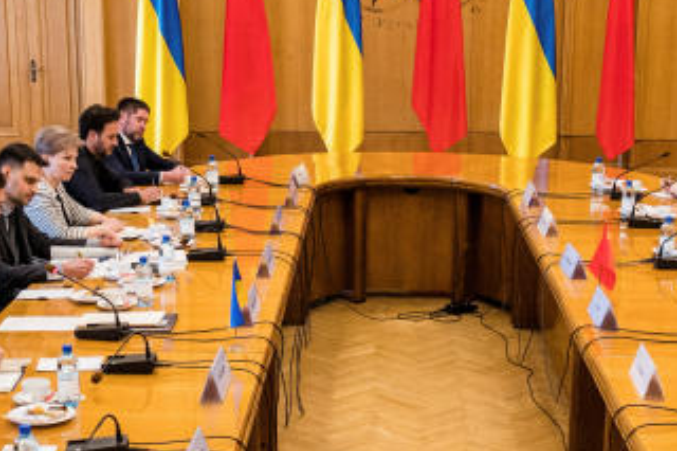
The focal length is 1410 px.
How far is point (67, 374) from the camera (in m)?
3.99
